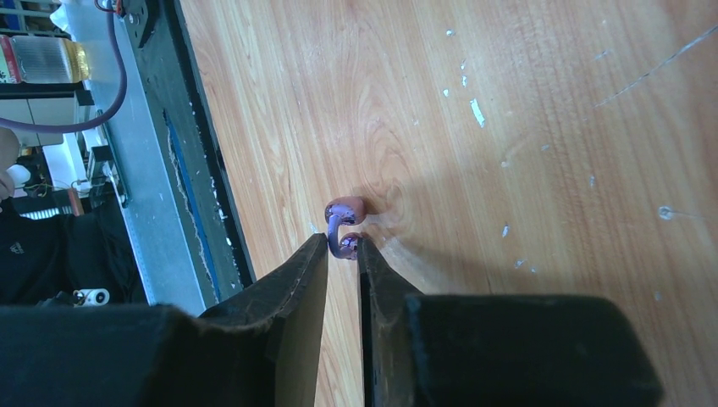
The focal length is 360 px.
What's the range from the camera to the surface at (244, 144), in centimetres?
Estimated at 24.4 centimetres.
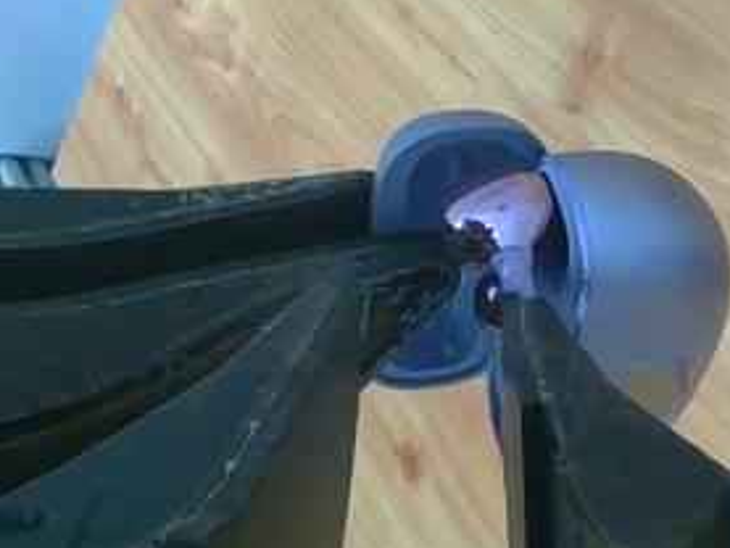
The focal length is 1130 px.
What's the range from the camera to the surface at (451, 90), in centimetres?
Estimated at 43.7 centimetres.
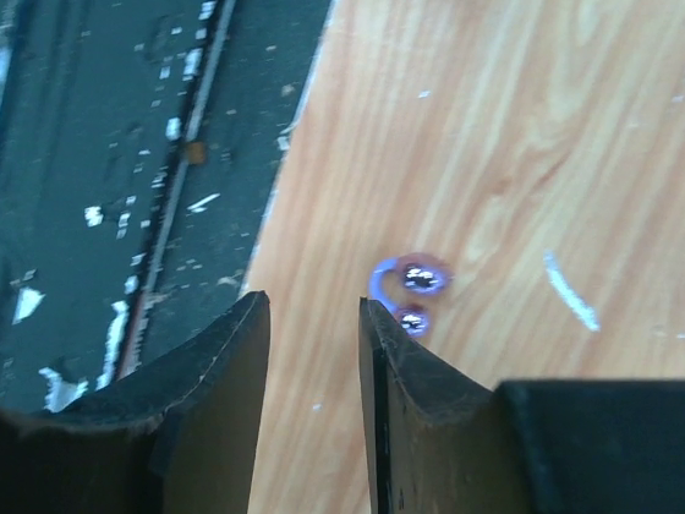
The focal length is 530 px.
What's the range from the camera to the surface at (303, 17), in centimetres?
Estimated at 18.9 centimetres.
